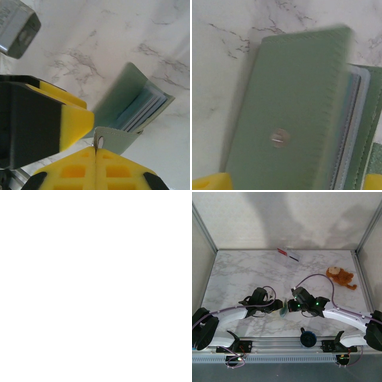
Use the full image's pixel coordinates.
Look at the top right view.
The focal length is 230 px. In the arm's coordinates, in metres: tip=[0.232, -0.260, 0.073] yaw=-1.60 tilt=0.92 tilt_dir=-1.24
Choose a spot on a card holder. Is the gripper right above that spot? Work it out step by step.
Card holder: at (296, 150)
Spot straight below the gripper: (214, 148)
Offset right in the picture ≈ 0.014 m
Offset up in the picture ≈ 0.008 m
Picture right, in the arm's axes = (cos(yaw), sin(yaw)) = (cos(-1.60), sin(-1.60)) = (-0.029, -1.000)
Picture up, in the arm's axes = (-sin(yaw), cos(yaw)) = (1.000, -0.029)
Move = offset right · picture right + offset up · picture up = 0.014 · (-0.029, -1.000) + 0.008 · (1.000, -0.029) = (0.008, -0.014) m
Target = tip + move = (0.232, -0.260) + (0.008, -0.014) = (0.240, -0.274) m
Distance to move = √(0.008² + (-0.014)²) = 0.016 m
Lined up (within 0.02 m)? 0.016 < 0.02, so yes
